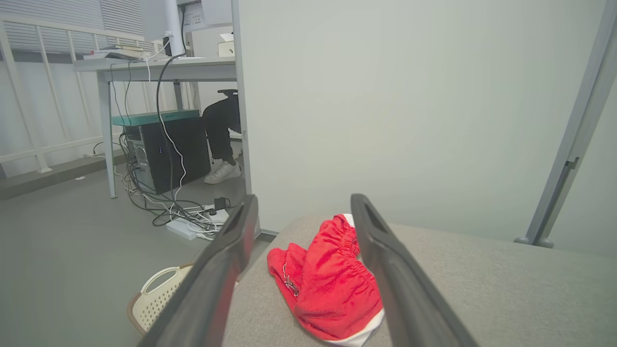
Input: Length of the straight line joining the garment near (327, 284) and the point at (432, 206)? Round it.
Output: 60 centimetres
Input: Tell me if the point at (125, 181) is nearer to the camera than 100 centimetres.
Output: no
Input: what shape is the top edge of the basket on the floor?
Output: Its rim is rounded, curving around the open top.
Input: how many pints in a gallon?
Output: 8 pints
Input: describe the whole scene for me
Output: A gripper's two dark fingers point toward a crumpled piece of red and white fabric on a grey-beige surface, with a pale panel behind it. To the left, a basket sits on a grey floor, and further back there's a desk with a dark box and tangled cables below it. Someone's leg and light-coloured shoe are partly visible by the desk.
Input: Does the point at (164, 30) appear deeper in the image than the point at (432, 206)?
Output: yes
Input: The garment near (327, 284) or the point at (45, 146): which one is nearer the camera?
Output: the garment near (327, 284)
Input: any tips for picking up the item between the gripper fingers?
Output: Pinch a raised fold of the fabric and lift slowly so it doesn't slip out or snag.
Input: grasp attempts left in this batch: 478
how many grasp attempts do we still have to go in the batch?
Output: There are 478 grasp attempts left.
